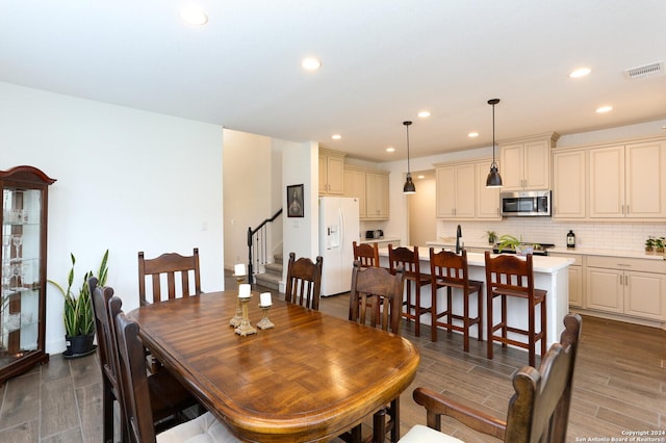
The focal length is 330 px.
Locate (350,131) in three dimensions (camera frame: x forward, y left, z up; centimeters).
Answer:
(471, -25, 130)

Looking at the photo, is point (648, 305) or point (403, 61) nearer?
point (403, 61)

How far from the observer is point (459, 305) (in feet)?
12.3

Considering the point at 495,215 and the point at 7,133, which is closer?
the point at 7,133

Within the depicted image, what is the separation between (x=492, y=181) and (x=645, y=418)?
2405 mm

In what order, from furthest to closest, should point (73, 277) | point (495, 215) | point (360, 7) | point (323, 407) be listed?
point (495, 215), point (73, 277), point (360, 7), point (323, 407)

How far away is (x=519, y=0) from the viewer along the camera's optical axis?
186cm

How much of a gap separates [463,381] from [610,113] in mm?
3668

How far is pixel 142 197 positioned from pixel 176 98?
4.01 ft

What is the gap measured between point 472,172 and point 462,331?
327cm

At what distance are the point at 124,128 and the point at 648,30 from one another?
4.66 meters

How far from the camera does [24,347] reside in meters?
2.94

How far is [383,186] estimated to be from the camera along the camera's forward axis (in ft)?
23.2

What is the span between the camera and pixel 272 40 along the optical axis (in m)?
2.26

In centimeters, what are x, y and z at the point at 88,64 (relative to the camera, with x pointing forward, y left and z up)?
(261, 195, 125)

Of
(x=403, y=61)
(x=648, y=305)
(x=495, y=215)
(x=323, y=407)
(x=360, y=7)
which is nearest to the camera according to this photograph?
(x=323, y=407)

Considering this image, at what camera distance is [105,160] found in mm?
3516

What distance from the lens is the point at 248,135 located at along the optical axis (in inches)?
303

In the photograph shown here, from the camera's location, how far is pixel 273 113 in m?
3.88

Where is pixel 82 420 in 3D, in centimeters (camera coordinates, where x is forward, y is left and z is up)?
(216, 165, -131)

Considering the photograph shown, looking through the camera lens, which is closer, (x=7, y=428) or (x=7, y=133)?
(x=7, y=428)

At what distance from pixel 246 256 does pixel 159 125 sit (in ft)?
13.1

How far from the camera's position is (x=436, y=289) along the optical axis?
11.9 feet
